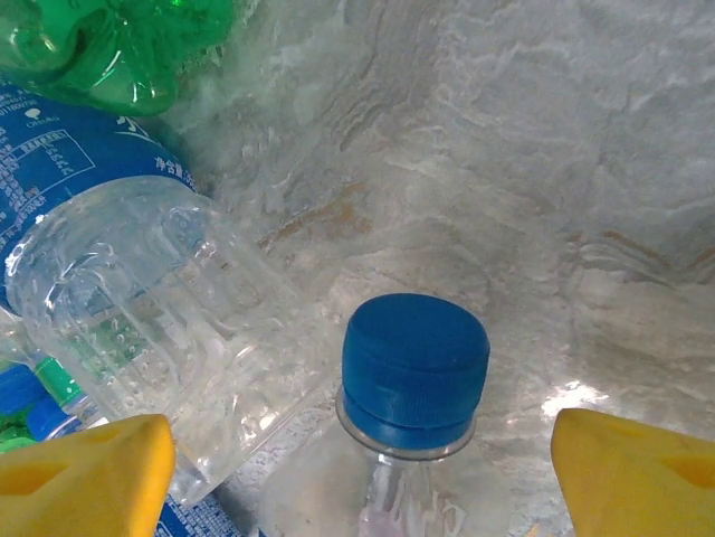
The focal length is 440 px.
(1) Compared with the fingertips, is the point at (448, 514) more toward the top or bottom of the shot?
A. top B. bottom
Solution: B
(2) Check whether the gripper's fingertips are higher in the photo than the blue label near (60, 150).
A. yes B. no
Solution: B
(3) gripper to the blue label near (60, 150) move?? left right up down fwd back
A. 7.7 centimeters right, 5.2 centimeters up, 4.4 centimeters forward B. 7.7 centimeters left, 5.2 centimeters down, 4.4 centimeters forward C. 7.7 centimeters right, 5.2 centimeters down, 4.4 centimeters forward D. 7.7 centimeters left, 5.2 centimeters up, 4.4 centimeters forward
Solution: D
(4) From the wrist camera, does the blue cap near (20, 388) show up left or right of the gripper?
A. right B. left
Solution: B
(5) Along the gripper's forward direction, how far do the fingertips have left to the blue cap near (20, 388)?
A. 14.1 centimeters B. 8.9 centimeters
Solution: B
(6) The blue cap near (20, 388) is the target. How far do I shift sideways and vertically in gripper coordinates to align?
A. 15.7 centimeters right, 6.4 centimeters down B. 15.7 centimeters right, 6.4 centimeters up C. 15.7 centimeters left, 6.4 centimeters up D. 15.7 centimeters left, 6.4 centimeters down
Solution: D
